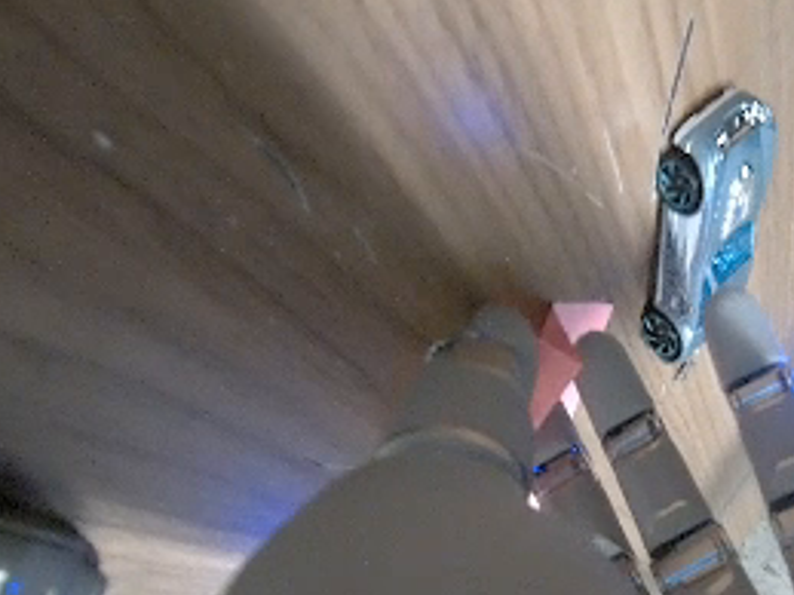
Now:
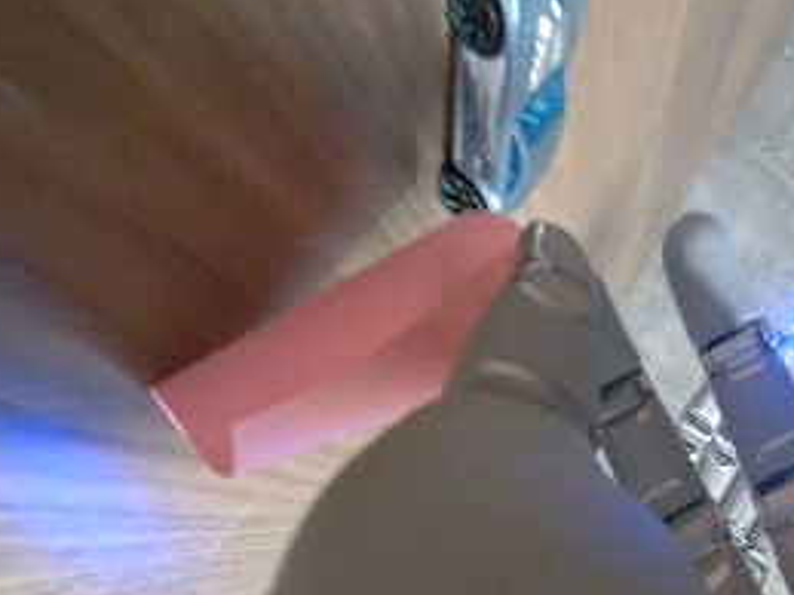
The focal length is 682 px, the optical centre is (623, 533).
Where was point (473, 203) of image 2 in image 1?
[669, 337]
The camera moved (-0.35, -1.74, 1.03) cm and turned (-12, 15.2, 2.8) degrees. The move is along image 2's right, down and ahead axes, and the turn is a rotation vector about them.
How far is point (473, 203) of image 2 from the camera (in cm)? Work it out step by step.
Same point in image 1: (669, 337)
Lens distortion: small, but non-square pixels can throw off triangulation
Depth by eye ≈ 18.2 cm
